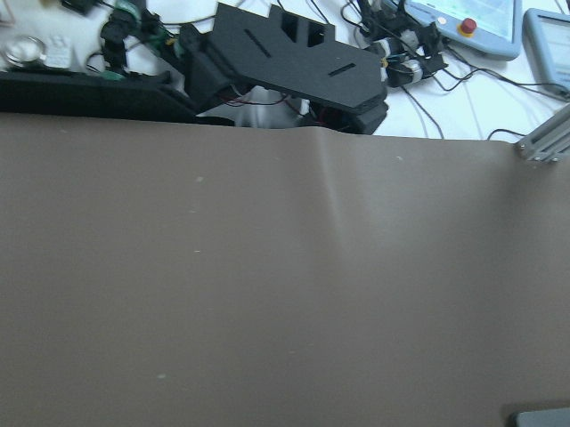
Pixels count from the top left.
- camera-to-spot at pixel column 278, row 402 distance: 41 cm
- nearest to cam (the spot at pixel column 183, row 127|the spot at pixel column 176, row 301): The spot at pixel column 176, row 301
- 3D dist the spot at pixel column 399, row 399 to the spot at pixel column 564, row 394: 22 cm
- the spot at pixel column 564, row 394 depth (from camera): 49 cm
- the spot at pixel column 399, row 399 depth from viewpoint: 44 cm
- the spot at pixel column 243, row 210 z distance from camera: 47 cm
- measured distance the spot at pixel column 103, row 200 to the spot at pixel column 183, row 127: 12 cm
